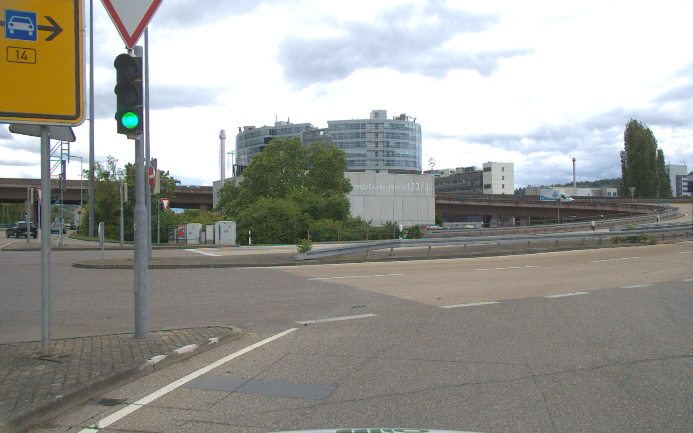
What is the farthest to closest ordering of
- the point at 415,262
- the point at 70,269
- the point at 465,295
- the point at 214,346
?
the point at 415,262 > the point at 70,269 > the point at 465,295 > the point at 214,346

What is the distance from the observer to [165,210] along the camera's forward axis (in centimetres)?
4858

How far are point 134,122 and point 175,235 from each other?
42.6 metres

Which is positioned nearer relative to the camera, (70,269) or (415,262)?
(70,269)

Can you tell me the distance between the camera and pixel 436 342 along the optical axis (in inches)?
299

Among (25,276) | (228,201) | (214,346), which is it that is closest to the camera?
(214,346)

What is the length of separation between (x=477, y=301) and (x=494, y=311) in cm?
124

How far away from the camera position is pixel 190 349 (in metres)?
6.58

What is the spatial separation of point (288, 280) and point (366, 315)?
6.02m

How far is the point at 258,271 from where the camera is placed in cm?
1816

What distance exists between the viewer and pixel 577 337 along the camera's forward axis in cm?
798

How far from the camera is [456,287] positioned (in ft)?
45.8

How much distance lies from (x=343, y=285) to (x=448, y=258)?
10469mm

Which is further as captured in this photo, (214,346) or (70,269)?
(70,269)

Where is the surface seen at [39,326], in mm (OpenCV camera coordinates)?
(-4757, 1644, 8856)

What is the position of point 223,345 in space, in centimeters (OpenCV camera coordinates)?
(-159, 157, 722)

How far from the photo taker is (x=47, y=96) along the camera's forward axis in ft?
20.4

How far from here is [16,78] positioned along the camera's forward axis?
20.0 feet

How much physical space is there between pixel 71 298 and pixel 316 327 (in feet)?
20.0

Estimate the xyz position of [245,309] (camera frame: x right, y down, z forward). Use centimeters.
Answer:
(-193, 166, 1050)

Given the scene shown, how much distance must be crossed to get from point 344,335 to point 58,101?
453 cm

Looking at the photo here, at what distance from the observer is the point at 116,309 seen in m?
10.5

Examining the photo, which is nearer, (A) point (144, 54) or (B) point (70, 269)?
(A) point (144, 54)
